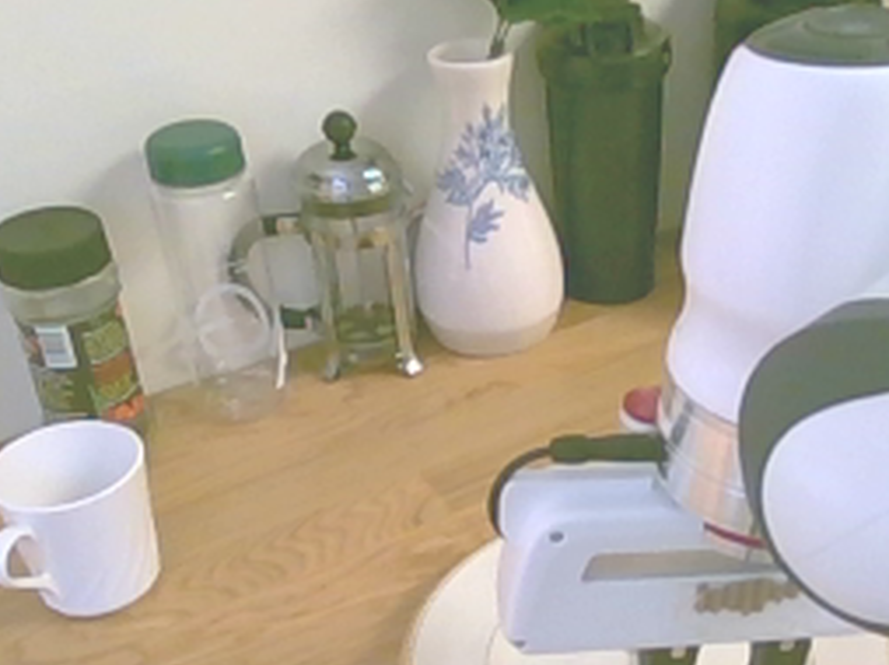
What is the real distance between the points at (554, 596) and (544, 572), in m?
0.01
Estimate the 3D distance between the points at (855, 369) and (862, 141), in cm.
9.9
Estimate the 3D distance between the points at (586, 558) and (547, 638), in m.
0.04
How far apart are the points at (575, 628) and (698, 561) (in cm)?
5.5
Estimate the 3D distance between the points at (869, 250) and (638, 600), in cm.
17.7
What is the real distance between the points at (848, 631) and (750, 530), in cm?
10.0
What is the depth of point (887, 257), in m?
0.43
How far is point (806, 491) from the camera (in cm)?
35.4
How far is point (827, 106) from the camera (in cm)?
40.4
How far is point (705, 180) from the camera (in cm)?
44.3
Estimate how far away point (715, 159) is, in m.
0.43
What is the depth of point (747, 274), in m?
0.44
